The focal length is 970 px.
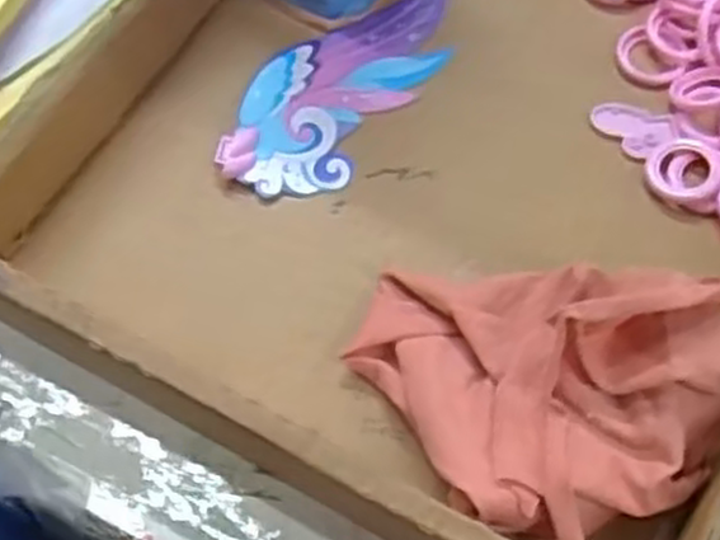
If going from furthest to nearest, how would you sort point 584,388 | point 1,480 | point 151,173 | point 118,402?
point 151,173
point 118,402
point 584,388
point 1,480

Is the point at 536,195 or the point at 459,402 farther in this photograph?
the point at 536,195

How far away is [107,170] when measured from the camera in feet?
1.602

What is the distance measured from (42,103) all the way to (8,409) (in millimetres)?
142

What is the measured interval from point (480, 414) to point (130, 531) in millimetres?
157

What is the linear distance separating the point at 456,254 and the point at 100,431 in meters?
0.187

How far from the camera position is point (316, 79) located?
1.696 feet

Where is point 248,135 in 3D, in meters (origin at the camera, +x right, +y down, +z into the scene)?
(-0.056, -0.066, 0.494)

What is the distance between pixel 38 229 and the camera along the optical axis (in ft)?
1.559

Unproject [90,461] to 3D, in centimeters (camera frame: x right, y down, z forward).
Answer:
(-11.8, 8.4, 41.9)

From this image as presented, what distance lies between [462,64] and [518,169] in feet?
0.232

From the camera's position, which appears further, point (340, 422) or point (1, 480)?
point (340, 422)

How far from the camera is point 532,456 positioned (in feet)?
1.254

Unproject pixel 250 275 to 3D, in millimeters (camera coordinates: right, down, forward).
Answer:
(-52, 3, 467)

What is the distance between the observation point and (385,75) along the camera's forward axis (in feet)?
1.710

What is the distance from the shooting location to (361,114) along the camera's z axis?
0.510m

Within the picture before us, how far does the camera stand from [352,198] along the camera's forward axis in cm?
48.6

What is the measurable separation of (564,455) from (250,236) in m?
0.188

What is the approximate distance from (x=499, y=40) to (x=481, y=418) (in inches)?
9.04

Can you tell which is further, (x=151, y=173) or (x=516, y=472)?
(x=151, y=173)

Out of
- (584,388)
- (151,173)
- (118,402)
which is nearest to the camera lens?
(584,388)

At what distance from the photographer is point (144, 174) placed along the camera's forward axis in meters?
0.487

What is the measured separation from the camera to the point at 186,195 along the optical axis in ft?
1.587
